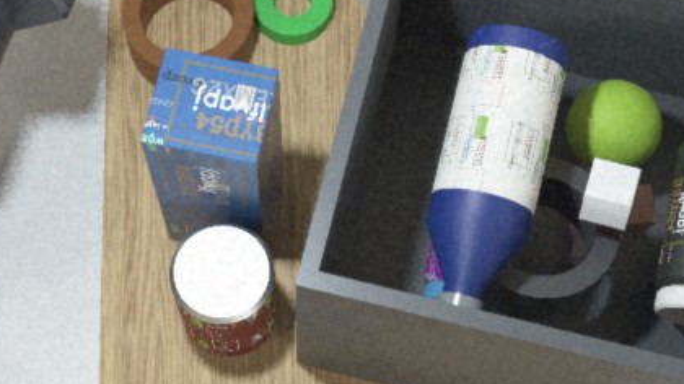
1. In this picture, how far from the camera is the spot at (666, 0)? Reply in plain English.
The depth at the spot at (666, 0) is 991 millimeters.
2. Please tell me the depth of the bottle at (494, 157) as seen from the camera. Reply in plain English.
The camera's distance to the bottle at (494, 157) comes out to 903 millimeters.
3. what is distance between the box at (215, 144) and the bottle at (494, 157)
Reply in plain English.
The bottle at (494, 157) lies at a distance from the box at (215, 144) of about 182 millimeters.
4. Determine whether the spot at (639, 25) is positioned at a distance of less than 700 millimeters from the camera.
No.
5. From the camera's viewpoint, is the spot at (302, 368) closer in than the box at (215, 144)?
No.
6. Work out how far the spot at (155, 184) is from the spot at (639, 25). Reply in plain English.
The straight-line distance between the spot at (155, 184) and the spot at (639, 25) is 378 millimeters.
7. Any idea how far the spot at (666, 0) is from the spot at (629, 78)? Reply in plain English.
Measured point to point, the spot at (666, 0) and the spot at (629, 78) are 132 millimeters apart.
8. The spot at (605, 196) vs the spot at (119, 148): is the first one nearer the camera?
Yes.
